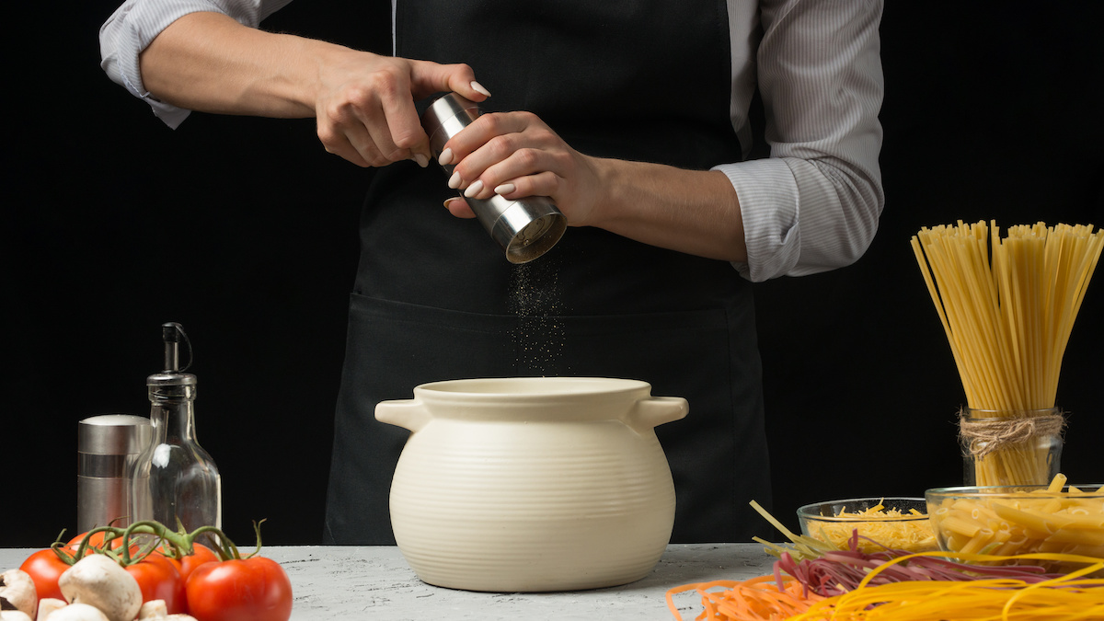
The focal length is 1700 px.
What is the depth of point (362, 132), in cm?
160.0
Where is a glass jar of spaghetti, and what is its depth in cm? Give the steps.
Pixel: (1010, 445)
Edge pixels: (961, 448), (1061, 443)
Span in the image = sqrt((1061 - 961)^2 + (448 - 443)^2) = 100 px
Real span: about 7.8 cm
Distance = focal length * real span / span in the image = 1700 * 7.8 / 100 = 132.6 cm
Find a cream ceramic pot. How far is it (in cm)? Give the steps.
Pixel: (532, 482)
Edge pixels: (391, 487), (669, 479)
Span in the image = sqrt((669 - 391)^2 + (487 - 479)^2) = 278 px
Real span: about 21.8 cm
Distance = focal length * real span / span in the image = 1700 * 21.8 / 278 = 133.3 cm
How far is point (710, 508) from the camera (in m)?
1.790
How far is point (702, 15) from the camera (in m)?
1.797
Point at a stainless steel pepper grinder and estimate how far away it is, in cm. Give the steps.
Pixel: (497, 212)
Edge pixels: (432, 102), (543, 252)
Span in the image = sqrt((543 - 432)^2 + (252 - 102)^2) = 187 px
Real span: about 16.8 cm
Distance = focal length * real span / span in the image = 1700 * 16.8 / 187 = 152.7 cm
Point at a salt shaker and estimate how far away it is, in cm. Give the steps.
Pixel: (107, 467)
Edge pixels: (94, 527), (118, 415)
Span in the image = sqrt((118 - 94)^2 + (527 - 415)^2) = 115 px
Real span: about 9.8 cm
Distance = focal length * real span / span in the image = 1700 * 9.8 / 115 = 144.9 cm
